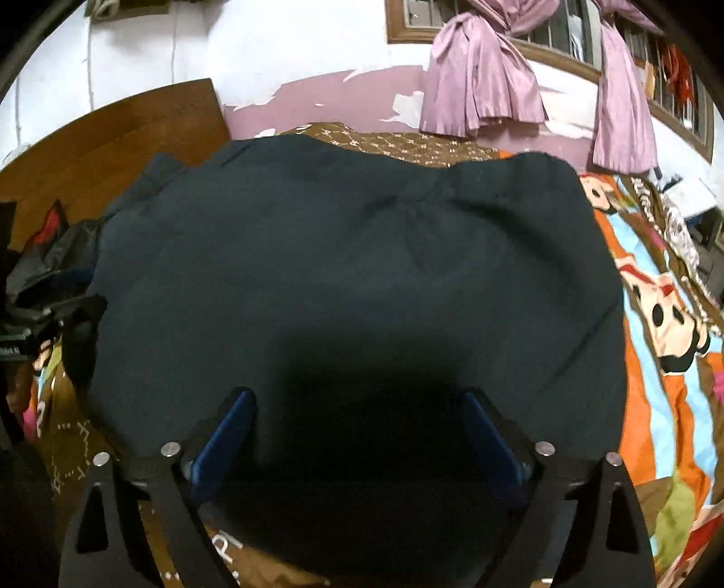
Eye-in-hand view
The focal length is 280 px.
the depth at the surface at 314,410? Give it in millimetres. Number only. 104
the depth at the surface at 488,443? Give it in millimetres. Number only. 76
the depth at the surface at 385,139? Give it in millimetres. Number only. 854
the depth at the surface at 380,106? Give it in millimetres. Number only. 912
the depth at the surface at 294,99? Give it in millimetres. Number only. 954
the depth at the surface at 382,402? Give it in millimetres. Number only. 104
